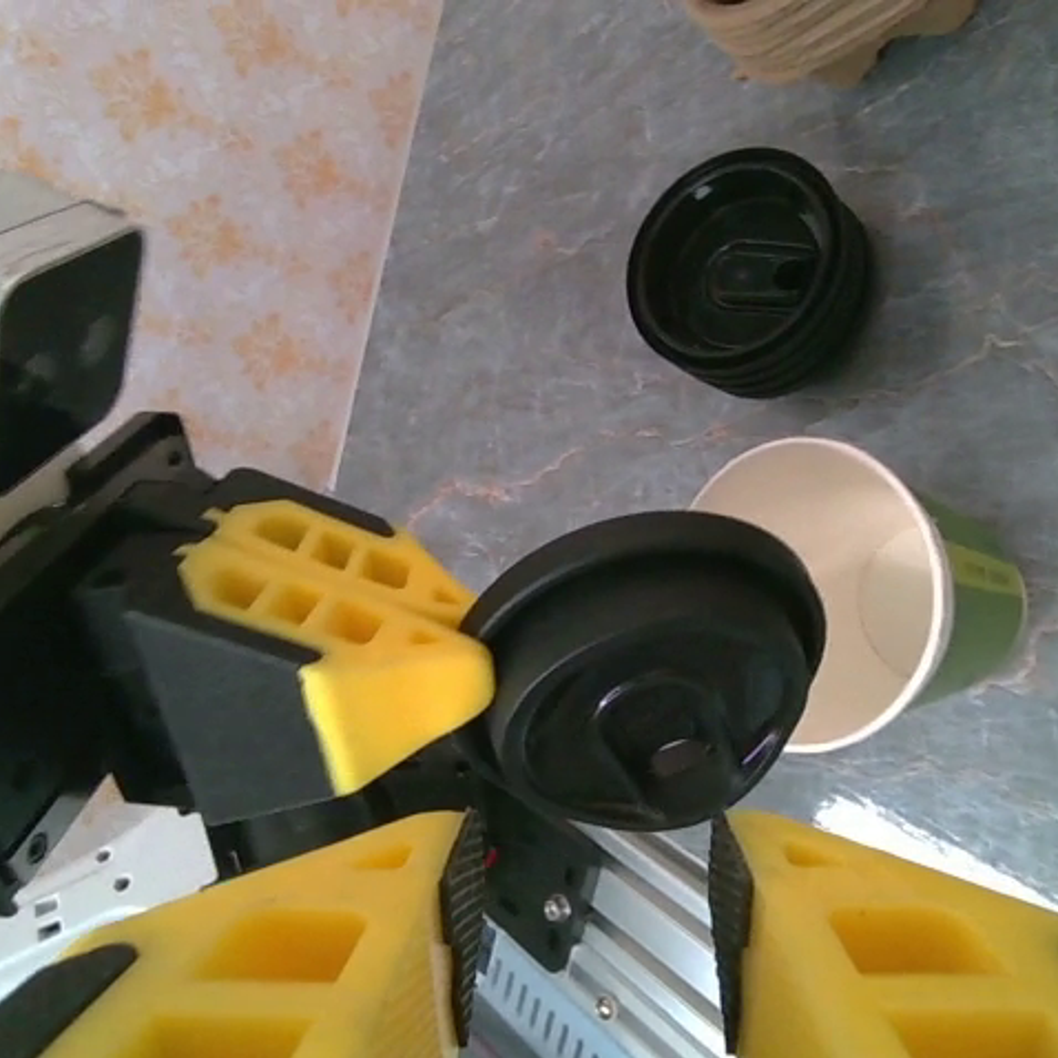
When the white paper cup is pulled away from the black lid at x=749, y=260, which side of the white paper cup goes first, right or left?
a: left
b: right
-> b
From the camera's angle, does the black lid head right if it's pushed away from the white paper cup?
a: yes
b: no
-> b
Suppose a sound pulse were emitted from the camera. Which would it hit later, the white paper cup or the black lid?
a: the black lid
b: the white paper cup
-> a
